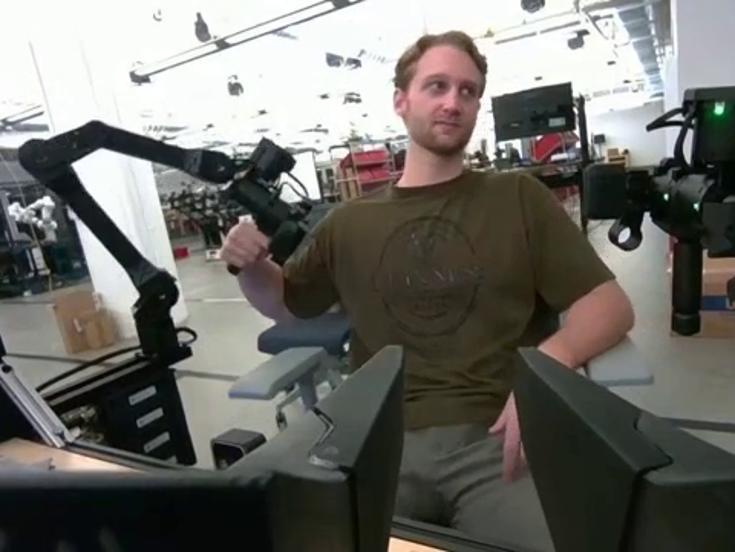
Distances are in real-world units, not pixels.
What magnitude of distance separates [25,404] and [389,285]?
0.475m

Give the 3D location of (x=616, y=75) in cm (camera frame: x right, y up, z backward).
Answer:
(204.1, 164.2, -388.7)

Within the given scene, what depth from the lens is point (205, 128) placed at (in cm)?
441.1

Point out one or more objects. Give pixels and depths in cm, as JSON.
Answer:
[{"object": "seated person", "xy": [457, 292], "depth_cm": 68.1}]

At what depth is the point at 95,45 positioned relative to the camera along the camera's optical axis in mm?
3539

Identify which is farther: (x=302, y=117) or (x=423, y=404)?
(x=302, y=117)

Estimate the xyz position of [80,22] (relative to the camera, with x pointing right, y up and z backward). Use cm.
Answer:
(-189.3, 168.0, -346.9)

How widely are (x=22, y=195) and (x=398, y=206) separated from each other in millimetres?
4593

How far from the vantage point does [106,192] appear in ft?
11.421

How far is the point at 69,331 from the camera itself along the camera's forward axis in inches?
142.69

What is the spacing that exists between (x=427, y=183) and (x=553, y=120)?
7.926ft

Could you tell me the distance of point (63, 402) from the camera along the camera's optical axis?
2.373ft

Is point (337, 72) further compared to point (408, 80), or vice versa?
point (337, 72)

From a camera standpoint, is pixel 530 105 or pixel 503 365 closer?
pixel 503 365

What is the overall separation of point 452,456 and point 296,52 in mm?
4217

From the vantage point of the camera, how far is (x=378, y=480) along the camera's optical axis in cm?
7.2

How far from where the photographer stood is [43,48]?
3403 millimetres

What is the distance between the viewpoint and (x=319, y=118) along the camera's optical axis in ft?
14.316
